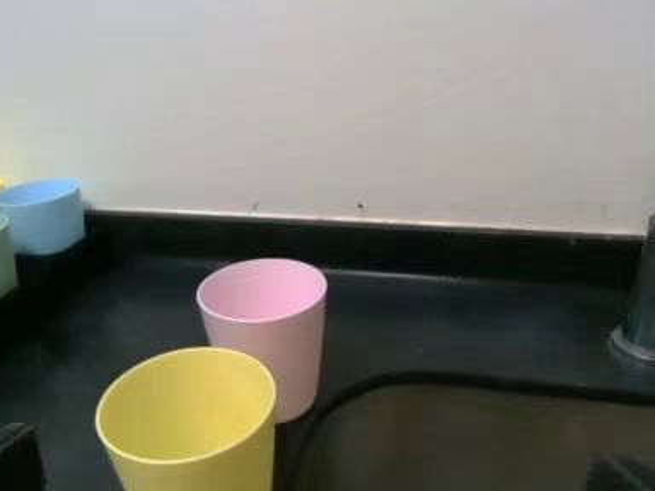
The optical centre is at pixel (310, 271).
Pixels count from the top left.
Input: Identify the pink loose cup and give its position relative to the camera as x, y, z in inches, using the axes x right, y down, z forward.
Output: (-1.0, 1.3, 11.8)
